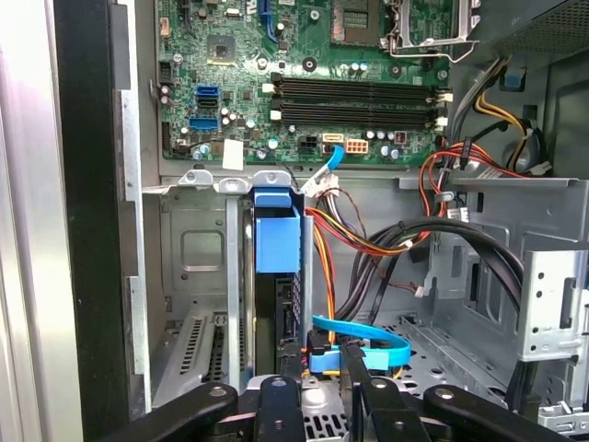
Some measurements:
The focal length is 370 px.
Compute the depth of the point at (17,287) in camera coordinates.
about 310mm

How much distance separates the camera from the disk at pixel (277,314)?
about 184mm

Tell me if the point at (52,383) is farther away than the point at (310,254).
yep

